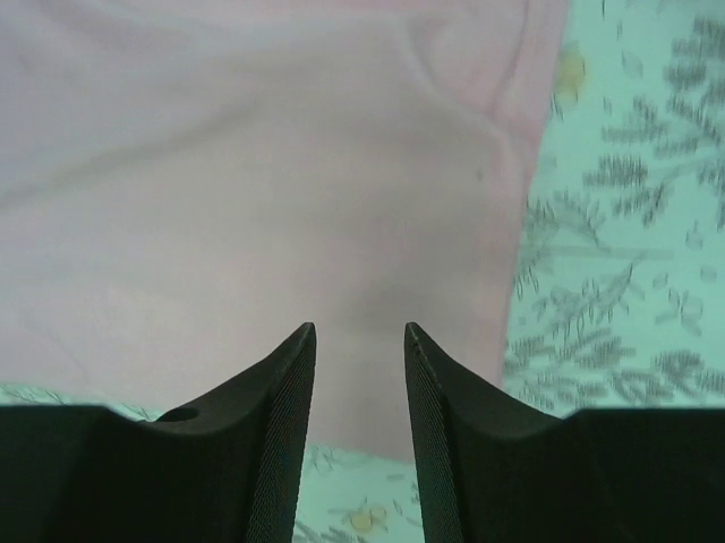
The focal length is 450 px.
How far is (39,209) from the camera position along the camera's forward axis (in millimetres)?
246

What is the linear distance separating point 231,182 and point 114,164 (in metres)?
0.068

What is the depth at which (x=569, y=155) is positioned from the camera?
0.616 feet

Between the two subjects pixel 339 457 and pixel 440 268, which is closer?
pixel 440 268

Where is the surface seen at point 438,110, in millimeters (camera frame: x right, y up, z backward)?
(34, 73, -196)

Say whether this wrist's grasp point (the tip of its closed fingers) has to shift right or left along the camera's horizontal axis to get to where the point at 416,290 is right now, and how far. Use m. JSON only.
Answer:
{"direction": "right", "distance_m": 0.026}

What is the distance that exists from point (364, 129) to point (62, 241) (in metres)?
0.180

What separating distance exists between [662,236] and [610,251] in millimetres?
21

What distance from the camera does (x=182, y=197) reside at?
0.227 meters

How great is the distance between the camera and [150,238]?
0.234 m

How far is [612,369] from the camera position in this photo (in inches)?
7.73

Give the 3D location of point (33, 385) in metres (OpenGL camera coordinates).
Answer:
(-0.198, -0.065, -0.264)

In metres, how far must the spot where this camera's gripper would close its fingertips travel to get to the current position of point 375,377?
0.077

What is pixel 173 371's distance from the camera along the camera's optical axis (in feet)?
0.797

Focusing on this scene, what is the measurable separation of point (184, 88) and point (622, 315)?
0.231 m

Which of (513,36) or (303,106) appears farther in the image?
(303,106)

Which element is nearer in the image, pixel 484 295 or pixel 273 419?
pixel 273 419

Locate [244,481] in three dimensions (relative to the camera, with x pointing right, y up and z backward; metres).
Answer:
(-0.016, -0.028, -0.061)

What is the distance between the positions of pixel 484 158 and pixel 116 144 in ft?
0.612

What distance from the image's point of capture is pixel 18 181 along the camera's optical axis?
24.6 centimetres

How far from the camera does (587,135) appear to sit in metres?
0.185

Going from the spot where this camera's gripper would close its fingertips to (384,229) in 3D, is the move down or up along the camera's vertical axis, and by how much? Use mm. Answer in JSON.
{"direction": "up", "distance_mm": 41}

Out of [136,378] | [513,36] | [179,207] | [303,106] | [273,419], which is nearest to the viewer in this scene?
[273,419]

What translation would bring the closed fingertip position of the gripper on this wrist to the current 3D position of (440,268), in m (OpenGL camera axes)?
(0.037, 0.023, -0.056)

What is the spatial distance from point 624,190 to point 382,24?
0.127m

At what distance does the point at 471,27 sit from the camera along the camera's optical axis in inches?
7.42

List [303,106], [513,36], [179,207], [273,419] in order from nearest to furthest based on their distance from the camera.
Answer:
[273,419]
[513,36]
[303,106]
[179,207]
